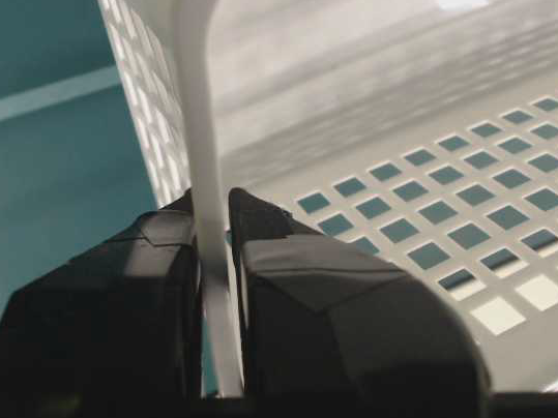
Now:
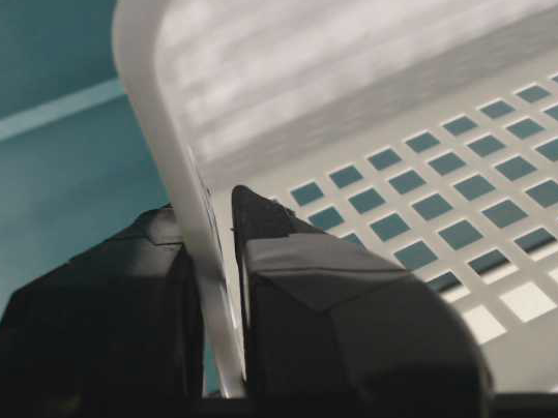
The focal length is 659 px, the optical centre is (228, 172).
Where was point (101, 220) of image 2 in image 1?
[52, 232]
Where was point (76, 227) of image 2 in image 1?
[22, 238]
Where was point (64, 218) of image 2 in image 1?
[10, 229]
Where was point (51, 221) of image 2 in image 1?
out of view
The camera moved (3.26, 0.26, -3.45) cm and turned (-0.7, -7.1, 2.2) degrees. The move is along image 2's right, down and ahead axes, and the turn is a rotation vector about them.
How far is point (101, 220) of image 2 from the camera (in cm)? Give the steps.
Same point in image 1: (52, 232)
Lens distortion: small
With the camera's turn undone = (52, 232) rotated by (0.7, 7.1, -2.2) degrees = (139, 228)
Shift in x = 139 - 101 = 38 px
Pixels from centre = 139 - 228 = -89 px
Depth = (focal length · move right - pixels from centre · move ahead) / shift = (659 · 3.26 - (-89) · (-3.45)) / 38 = (2148.34 - 307.05) / 38 = 1841.29 / 38 = 48.5 cm
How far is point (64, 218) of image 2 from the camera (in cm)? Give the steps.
Same point in image 1: (10, 229)
Lens distortion: small
With the camera's turn undone = (10, 229) rotated by (0.7, 7.1, -2.2) degrees = (100, 226)
Shift in x = 100 - 64 = 36 px
Pixels from centre = 100 - 228 = -128 px
Depth = (focal length · move right - pixels from centre · move ahead) / shift = (659 · 3.26 - (-128) · (-3.45)) / 36 = (2148.34 - 441.6) / 36 = 1706.74 / 36 = 47.4 cm
